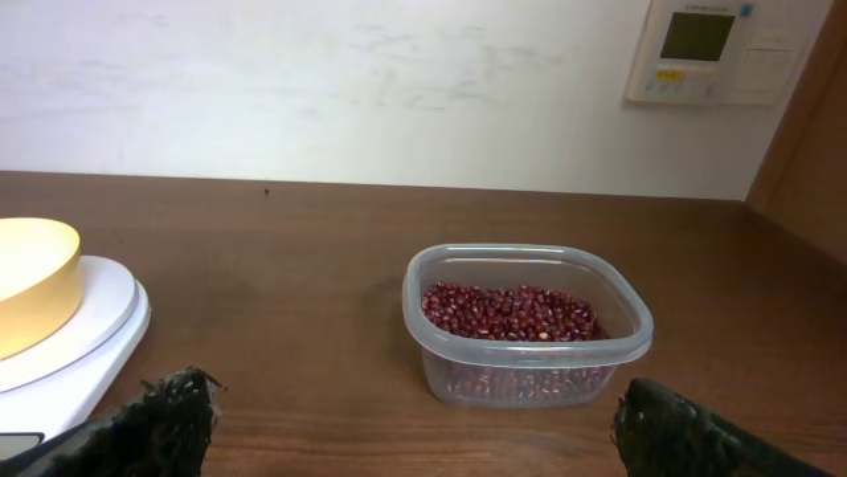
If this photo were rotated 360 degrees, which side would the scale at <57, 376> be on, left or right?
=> Left
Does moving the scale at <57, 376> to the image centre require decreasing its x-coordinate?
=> No
